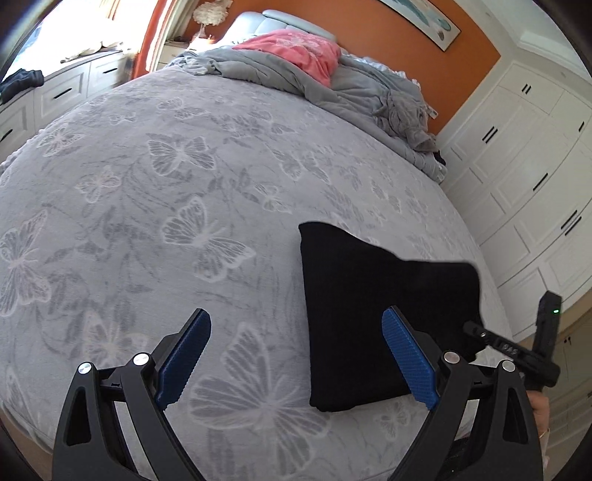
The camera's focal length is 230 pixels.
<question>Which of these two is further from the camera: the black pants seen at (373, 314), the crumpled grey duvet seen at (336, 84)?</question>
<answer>The crumpled grey duvet.</answer>
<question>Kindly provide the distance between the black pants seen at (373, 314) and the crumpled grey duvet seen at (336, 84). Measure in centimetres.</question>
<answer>134.1 cm.</answer>
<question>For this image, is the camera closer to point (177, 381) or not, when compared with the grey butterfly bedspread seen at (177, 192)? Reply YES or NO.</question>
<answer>YES.</answer>
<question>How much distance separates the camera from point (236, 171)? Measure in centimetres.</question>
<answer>35.8 cm.</answer>
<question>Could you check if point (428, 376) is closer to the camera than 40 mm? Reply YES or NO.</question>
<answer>NO.</answer>
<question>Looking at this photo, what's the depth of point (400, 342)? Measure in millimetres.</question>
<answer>93 mm.</answer>
